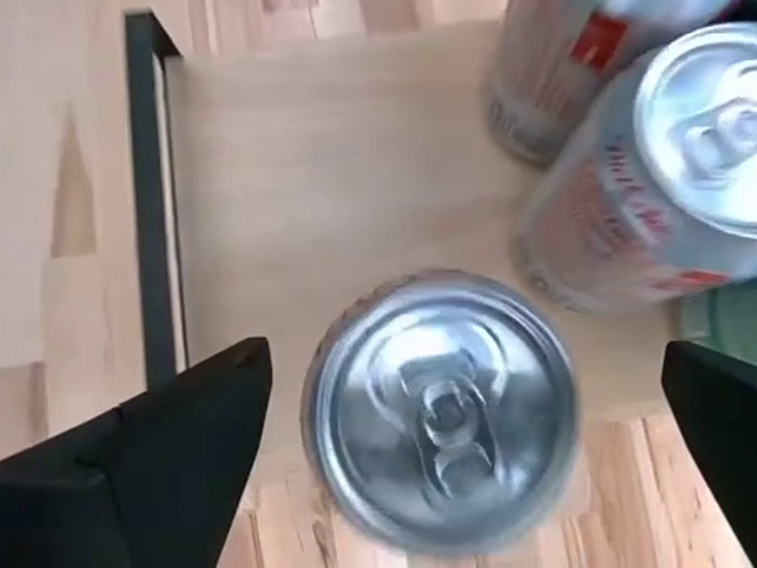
**Question:** The canned beverage located at 714,161 is the target. How far do I shift sideways and vertically to align (centimetres)?
**Answer:** 5.7cm right / 3.4cm up.

**Question:** With respect to the gripper, is the silver-topped can located at 589,15 located on the left or on the right?
**Answer:** Right.

**Question:** Work out how far the canned beverage located at 714,161 is from the camera's viewpoint. (in centimetres)
**Answer:** ~12.8cm.

**Question:** How much reach is still needed along the approach axis to get level with the silver-topped can located at 589,15 (centimetres)?
**Answer:** ~6.9cm.

